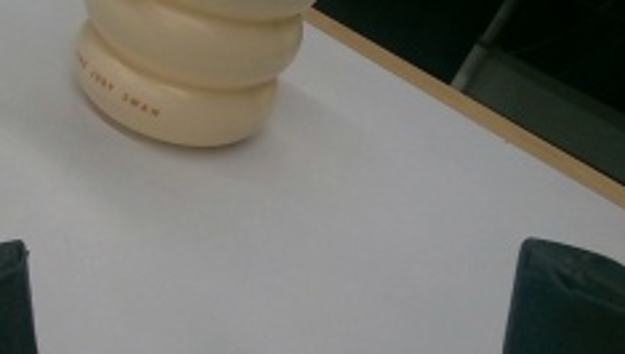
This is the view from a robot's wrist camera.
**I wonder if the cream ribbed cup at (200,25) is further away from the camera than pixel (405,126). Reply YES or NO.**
NO.

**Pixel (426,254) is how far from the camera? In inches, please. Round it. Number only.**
11

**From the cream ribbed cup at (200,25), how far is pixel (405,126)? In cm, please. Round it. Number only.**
19

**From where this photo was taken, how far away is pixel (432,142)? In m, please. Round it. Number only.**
0.38

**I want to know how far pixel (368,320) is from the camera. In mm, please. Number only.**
231

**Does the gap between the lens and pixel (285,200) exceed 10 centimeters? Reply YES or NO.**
YES.

